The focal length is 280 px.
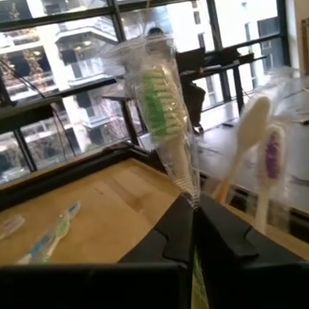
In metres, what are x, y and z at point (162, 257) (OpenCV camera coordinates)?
(0.002, 0.022, 0.059)

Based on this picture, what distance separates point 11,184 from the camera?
60.3cm

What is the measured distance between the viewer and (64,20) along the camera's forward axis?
124.26 inches

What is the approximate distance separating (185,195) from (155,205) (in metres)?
0.316

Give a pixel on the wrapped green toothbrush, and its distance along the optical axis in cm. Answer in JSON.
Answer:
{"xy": [165, 112], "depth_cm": 10.3}

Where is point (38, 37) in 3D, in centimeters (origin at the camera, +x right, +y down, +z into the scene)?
(-126.2, -128.4, 308.8)

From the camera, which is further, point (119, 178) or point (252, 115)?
point (119, 178)

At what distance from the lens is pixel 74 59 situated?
3.289m

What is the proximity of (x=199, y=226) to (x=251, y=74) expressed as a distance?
14.150 feet

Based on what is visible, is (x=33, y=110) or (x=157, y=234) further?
(x=33, y=110)

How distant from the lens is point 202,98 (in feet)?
9.258

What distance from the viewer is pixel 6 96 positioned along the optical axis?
51.64 inches

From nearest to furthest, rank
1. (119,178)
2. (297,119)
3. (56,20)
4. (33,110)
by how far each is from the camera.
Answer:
(119,178) → (33,110) → (297,119) → (56,20)

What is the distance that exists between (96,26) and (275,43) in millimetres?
2887

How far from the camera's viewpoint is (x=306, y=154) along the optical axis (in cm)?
213.9

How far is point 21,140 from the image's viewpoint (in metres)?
3.178

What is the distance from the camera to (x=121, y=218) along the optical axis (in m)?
0.400

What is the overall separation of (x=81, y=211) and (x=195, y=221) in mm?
396
